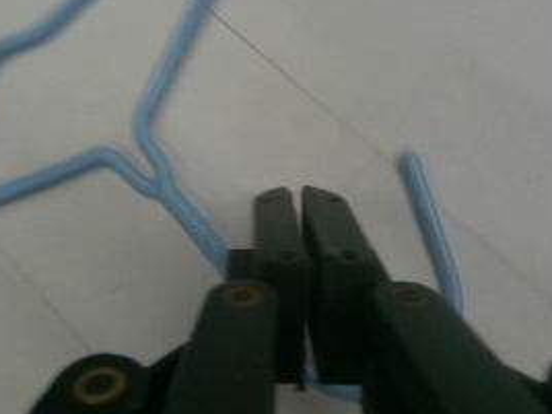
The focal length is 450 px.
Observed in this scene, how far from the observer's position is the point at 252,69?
0.13m

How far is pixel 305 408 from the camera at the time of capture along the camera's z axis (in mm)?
112

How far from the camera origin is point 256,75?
12.7 cm

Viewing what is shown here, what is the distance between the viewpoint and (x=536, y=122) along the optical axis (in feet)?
0.39

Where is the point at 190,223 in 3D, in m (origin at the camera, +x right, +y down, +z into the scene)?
(-0.023, 0.004, 0.121)

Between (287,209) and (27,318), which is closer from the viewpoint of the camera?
(287,209)

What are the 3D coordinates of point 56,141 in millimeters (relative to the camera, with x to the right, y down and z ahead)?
(-64, -19, 127)

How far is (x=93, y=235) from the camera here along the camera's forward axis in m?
0.12

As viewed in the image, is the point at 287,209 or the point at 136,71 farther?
the point at 136,71

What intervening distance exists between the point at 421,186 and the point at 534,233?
0.03 meters

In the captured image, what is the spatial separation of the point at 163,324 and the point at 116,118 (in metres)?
0.06

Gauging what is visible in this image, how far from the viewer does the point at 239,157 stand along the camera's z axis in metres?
0.12

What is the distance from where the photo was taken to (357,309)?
74mm

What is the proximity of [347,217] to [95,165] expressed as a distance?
0.08 meters

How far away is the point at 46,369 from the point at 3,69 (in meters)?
0.09

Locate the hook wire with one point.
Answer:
(437, 244)

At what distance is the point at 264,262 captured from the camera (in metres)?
0.07
